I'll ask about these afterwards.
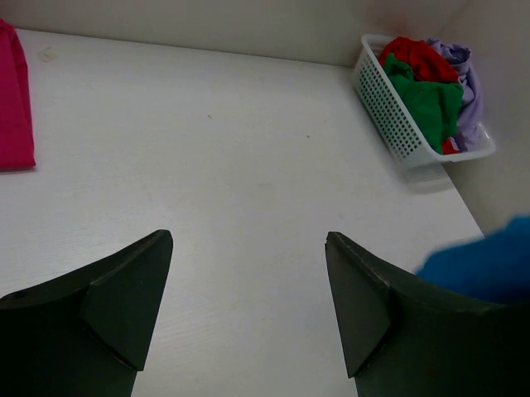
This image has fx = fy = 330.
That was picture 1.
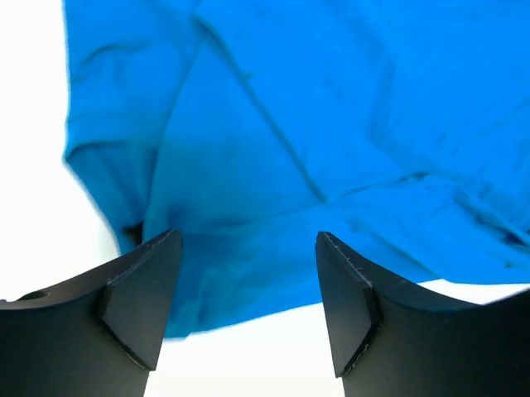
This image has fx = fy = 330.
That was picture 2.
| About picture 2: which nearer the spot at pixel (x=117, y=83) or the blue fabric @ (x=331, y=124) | spot at pixel (x=117, y=83) |
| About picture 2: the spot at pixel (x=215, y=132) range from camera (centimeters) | 22.3 |
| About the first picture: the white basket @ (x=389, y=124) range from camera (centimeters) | 71.2 |
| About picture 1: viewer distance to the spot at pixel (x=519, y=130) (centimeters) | 76.0 |
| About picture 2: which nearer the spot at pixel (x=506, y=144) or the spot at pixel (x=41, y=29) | spot at pixel (x=41, y=29) |
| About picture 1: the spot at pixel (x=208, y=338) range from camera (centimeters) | 41.2 |
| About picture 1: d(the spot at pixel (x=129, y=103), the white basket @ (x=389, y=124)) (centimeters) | 53.3 |
